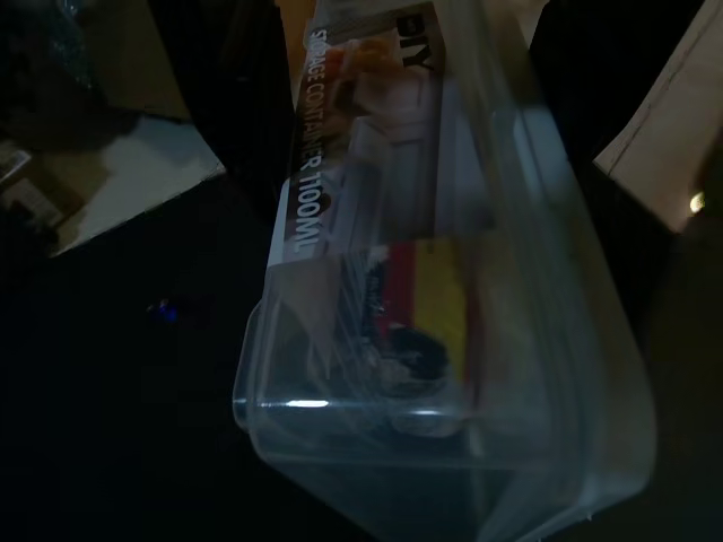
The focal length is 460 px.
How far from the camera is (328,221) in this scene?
0.084m

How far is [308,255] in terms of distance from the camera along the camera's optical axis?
8.4 cm

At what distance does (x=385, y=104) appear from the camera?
0.088 m

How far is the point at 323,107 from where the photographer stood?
88mm

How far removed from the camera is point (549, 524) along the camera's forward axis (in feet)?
0.209

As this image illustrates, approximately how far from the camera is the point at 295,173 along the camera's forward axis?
0.093 metres

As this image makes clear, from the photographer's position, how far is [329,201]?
0.275ft

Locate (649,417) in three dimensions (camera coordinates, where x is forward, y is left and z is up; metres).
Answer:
(0.050, -0.032, -0.017)

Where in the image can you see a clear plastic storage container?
[453, 294]

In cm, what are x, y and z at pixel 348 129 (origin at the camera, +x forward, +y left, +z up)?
(8.6, 0.3, 2.6)

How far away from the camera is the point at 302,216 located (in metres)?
0.086
